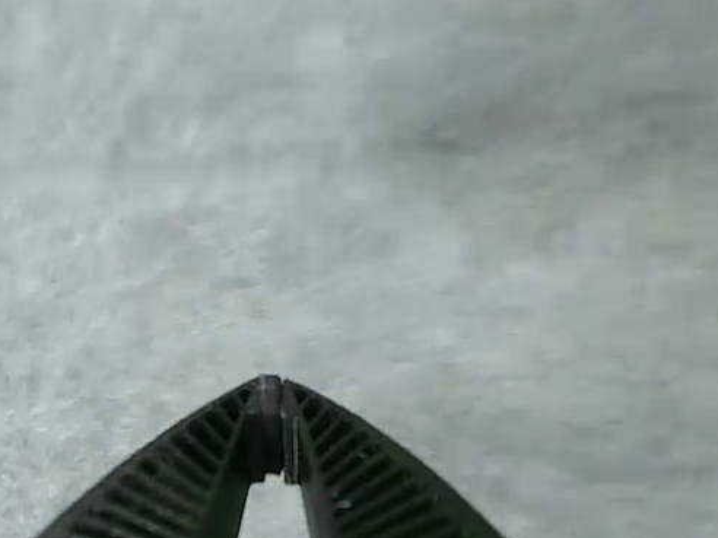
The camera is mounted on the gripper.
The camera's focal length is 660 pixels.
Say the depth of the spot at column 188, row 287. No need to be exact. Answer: 0.20 metres.
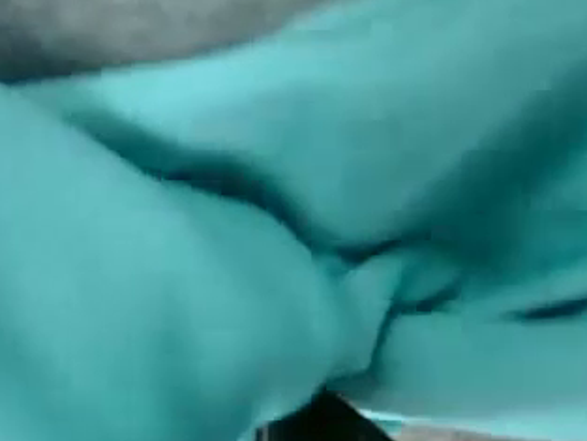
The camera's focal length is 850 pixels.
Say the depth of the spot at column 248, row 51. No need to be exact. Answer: 0.09 metres.
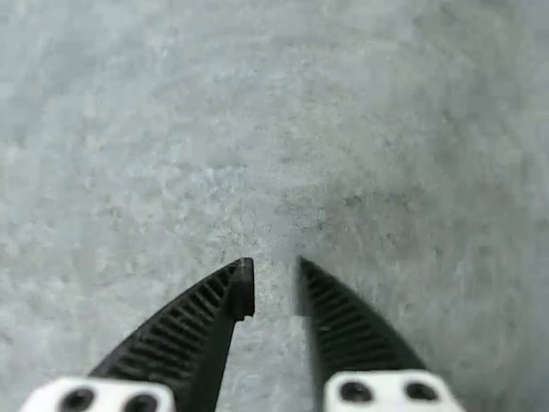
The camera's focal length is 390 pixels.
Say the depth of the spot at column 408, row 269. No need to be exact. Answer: 0.16 metres.
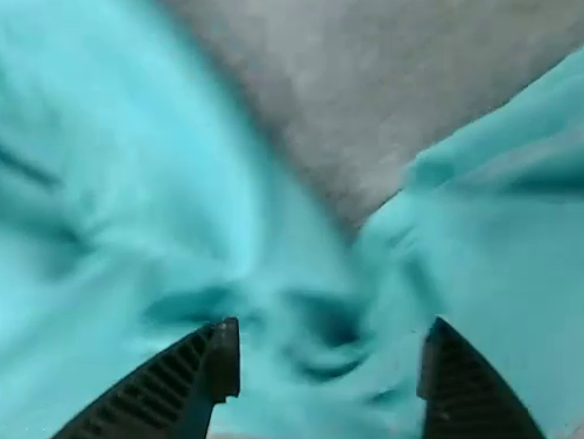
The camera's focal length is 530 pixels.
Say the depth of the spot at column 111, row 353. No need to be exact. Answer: 0.19 metres.
